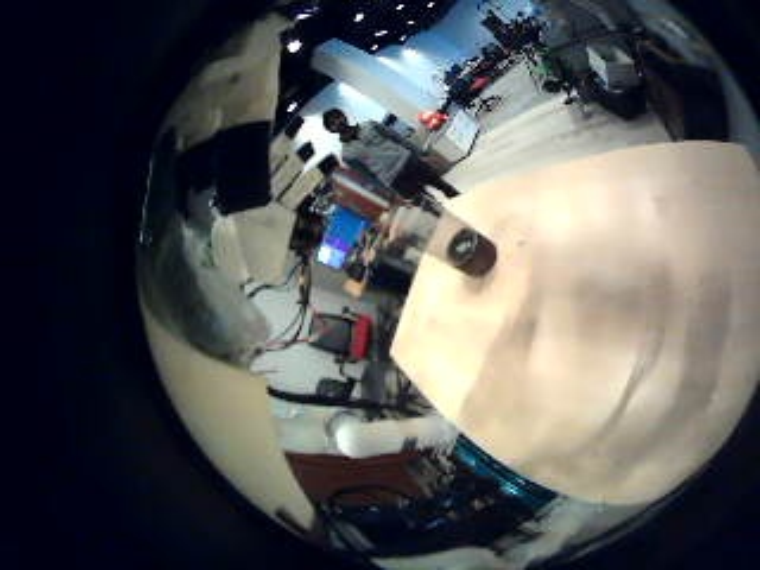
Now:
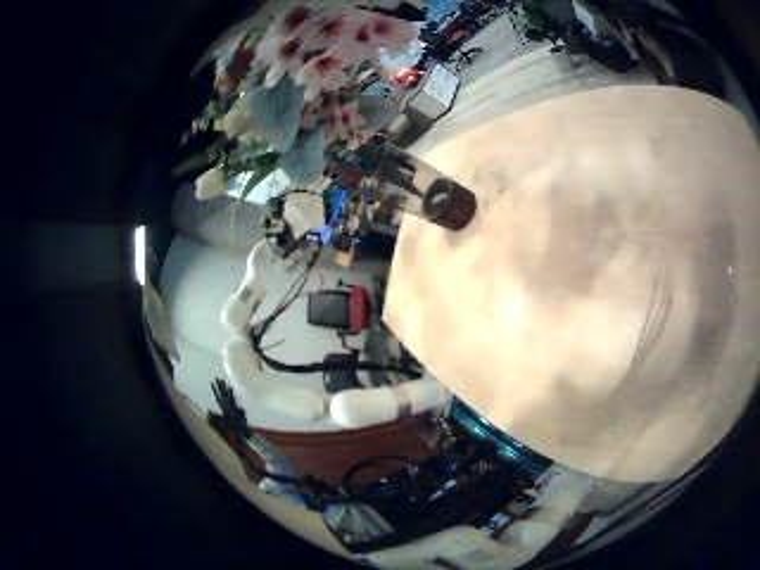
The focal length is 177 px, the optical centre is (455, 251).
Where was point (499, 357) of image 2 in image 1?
[509, 399]
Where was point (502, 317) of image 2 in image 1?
[514, 362]
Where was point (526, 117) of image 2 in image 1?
[544, 176]
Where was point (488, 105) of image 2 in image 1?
[505, 154]
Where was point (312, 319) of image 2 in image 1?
[312, 340]
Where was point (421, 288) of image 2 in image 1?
[435, 328]
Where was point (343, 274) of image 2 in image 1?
[349, 301]
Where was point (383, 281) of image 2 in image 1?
[389, 314]
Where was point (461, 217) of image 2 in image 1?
[481, 265]
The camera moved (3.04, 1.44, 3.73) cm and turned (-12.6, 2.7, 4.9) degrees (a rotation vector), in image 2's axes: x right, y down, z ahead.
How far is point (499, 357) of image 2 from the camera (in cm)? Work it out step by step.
In image 1: (509, 399)
Lens distortion: too large to triangulate
Depth: about 30.7 cm
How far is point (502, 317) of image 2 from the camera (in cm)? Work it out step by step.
In image 1: (514, 362)
Lens distortion: too large to triangulate
Depth: about 32.6 cm
